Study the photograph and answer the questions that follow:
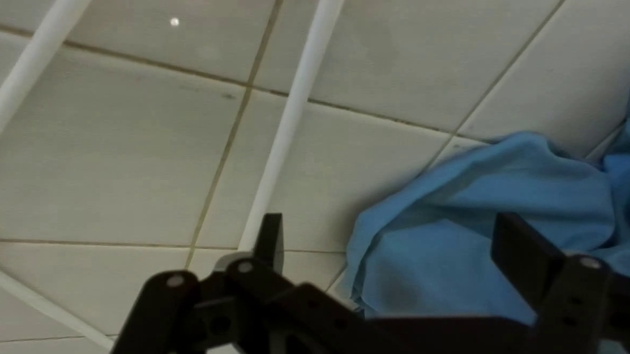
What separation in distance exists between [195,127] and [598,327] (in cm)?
14.6

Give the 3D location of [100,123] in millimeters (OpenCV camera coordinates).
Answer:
(-83, -21, 152)

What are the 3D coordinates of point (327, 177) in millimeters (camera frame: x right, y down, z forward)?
(6, 0, 206)

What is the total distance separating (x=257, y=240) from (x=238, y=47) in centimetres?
7.0

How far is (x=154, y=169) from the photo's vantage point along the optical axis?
175mm

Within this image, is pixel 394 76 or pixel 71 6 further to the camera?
pixel 394 76

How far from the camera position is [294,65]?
153 mm

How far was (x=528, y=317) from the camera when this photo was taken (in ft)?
0.70

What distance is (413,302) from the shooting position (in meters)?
0.22

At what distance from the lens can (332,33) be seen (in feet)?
0.48

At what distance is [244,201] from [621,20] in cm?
19.5

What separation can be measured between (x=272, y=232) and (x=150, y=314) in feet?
0.17

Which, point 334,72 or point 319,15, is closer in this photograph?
point 319,15

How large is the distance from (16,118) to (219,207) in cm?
9.3

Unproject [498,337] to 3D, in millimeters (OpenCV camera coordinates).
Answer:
(41, 36, 88)

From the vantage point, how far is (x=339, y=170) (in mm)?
205

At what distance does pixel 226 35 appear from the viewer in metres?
0.14

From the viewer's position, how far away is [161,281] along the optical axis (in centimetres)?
10.6

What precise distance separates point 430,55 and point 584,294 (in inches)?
4.25

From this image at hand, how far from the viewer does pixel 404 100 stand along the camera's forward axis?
18.0cm

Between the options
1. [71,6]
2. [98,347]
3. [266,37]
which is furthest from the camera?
[98,347]

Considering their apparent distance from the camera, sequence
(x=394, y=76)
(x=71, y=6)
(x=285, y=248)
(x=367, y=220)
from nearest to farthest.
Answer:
(x=71, y=6) → (x=394, y=76) → (x=367, y=220) → (x=285, y=248)

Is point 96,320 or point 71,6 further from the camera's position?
point 96,320
